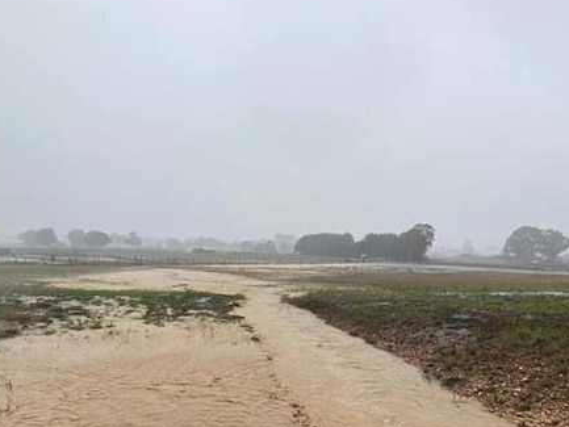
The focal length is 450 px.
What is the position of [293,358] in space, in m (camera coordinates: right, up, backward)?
(0.29, -3.87, -11.81)

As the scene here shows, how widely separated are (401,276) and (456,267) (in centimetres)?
3574

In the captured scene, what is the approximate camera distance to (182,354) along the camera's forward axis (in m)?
11.9

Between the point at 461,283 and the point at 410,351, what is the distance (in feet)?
83.5

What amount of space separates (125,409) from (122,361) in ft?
11.2

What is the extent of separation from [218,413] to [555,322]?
10.1 meters

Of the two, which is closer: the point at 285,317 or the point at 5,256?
the point at 285,317

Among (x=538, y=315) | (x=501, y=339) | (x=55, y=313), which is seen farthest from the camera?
(x=55, y=313)

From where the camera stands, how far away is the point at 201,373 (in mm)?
10162

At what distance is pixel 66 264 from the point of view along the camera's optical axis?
191ft

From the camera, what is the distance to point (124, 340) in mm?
13398

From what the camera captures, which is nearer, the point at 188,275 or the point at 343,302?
the point at 343,302

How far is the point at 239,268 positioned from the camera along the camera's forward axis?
5957cm

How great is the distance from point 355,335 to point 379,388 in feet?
18.8

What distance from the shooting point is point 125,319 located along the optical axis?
55.2 feet

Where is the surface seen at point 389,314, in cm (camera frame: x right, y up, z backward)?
(403, -387, -1659)

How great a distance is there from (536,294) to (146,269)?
4230cm

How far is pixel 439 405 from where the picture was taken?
8.23 metres

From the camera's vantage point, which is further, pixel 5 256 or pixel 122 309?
pixel 5 256

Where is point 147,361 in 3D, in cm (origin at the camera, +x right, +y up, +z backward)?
(-328, -366, -1112)

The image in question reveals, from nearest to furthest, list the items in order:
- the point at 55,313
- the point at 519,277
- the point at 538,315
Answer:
1. the point at 538,315
2. the point at 55,313
3. the point at 519,277

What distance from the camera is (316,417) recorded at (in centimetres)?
760

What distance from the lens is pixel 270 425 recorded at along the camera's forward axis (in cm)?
721
